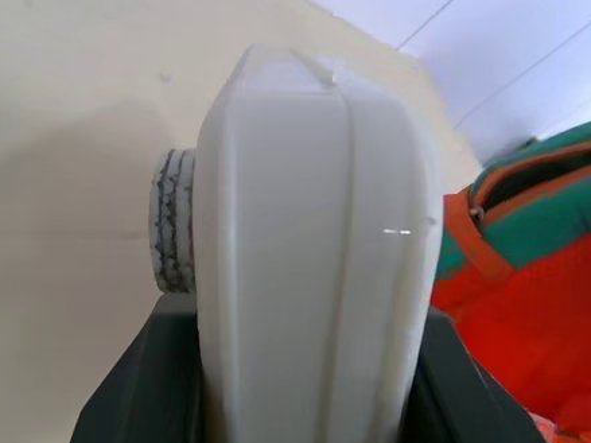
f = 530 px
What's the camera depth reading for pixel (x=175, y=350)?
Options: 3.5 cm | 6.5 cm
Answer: 6.5 cm
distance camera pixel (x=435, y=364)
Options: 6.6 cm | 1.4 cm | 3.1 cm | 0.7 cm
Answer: 6.6 cm
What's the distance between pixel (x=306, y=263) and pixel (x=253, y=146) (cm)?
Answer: 1.5 cm
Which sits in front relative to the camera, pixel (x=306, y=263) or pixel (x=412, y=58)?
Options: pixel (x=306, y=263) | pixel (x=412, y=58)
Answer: pixel (x=306, y=263)
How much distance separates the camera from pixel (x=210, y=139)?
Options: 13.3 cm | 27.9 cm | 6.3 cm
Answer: 6.3 cm
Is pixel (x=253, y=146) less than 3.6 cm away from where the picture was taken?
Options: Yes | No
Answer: No
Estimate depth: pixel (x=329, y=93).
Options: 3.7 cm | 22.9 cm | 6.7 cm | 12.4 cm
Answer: 6.7 cm
